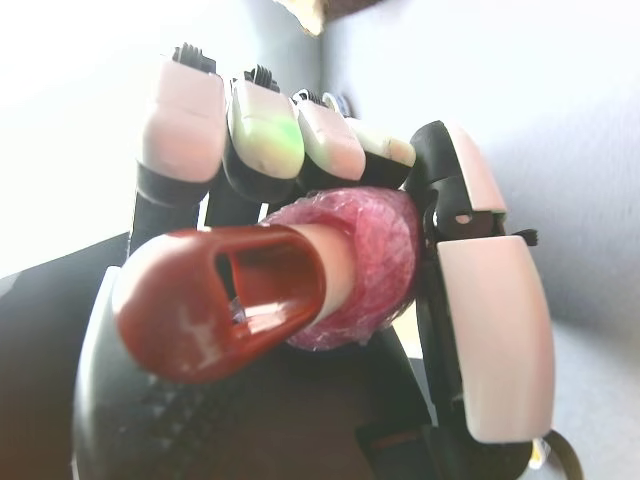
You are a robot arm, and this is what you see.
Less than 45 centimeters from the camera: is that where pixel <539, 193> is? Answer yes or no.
yes
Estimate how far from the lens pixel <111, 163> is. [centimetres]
41.2 centimeters
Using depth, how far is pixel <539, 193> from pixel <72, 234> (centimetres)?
56.8 centimeters
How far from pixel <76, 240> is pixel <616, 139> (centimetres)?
60.3 centimeters
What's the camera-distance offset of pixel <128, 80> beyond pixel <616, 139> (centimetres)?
21.8 centimeters
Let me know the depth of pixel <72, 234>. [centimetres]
45.8 centimeters
